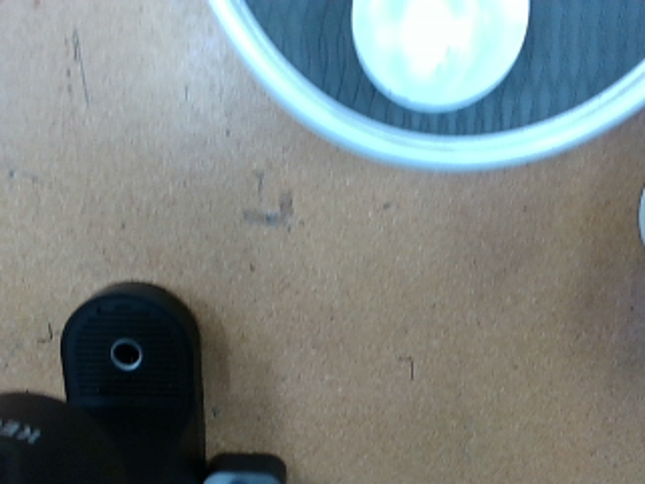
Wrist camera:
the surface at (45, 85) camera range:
52.2 centimetres
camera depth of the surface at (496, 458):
60.2 centimetres
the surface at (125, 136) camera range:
53.1 centimetres
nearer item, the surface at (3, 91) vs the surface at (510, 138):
The surface at (510, 138)
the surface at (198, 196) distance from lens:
54.3 centimetres
